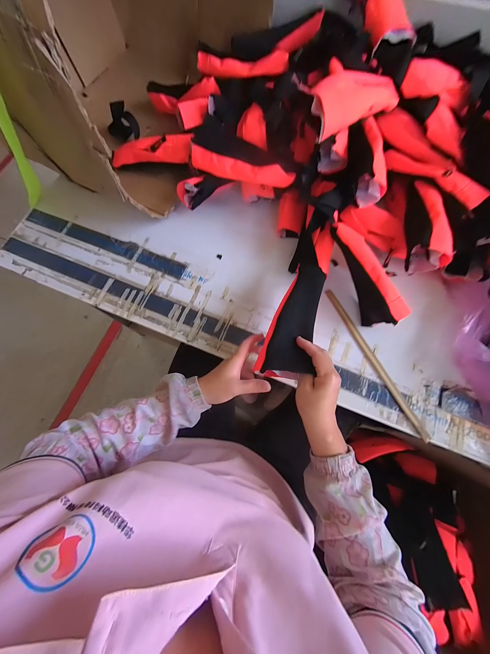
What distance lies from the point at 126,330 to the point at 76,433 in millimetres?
1037

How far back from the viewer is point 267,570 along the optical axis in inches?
8.50

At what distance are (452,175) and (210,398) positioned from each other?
61.0 cm

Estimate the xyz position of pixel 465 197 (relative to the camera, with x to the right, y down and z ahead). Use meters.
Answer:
(0.415, -0.245, 0.437)

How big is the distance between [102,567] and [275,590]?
144 millimetres

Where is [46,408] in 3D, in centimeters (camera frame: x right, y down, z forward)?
(-113.4, 46.6, 132.4)

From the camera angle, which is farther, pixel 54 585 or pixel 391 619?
pixel 391 619

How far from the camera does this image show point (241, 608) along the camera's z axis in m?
0.19

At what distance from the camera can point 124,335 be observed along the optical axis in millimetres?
1248

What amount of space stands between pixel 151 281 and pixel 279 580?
0.53 meters

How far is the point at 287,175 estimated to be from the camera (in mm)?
472

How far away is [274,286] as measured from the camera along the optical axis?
20.88 inches

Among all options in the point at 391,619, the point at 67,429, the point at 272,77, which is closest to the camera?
the point at 391,619

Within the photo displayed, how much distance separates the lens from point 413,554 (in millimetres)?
642

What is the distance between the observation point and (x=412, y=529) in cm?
66.8

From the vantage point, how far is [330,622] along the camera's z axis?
0.19 meters

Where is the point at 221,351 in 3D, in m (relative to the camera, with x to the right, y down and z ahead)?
(-0.050, 0.052, 0.493)

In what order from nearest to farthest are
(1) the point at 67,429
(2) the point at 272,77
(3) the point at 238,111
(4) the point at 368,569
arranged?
(4) the point at 368,569
(1) the point at 67,429
(2) the point at 272,77
(3) the point at 238,111

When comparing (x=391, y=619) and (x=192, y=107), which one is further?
(x=192, y=107)

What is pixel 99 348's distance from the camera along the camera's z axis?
4.035 feet

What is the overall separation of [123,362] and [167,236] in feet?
2.89

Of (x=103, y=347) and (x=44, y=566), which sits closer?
(x=44, y=566)

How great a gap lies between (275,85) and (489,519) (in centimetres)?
128.7
